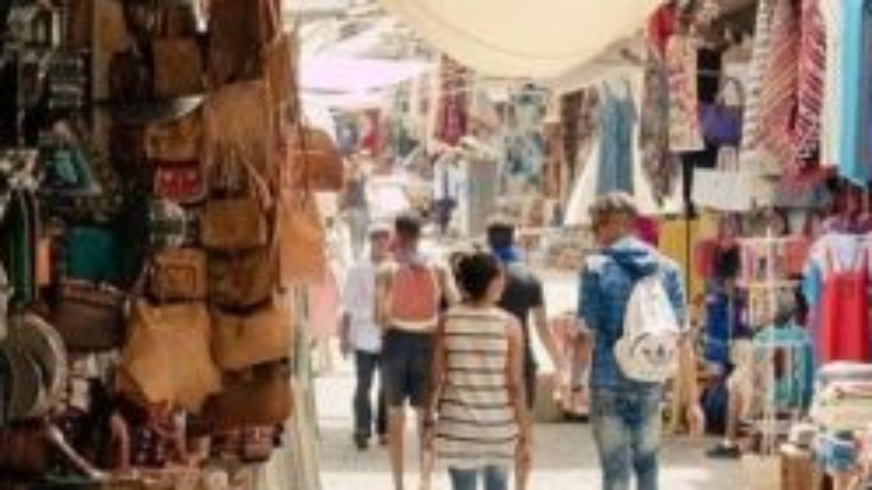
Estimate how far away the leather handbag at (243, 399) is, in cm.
1352.3
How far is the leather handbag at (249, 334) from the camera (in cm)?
1318.0
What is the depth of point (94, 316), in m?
12.070
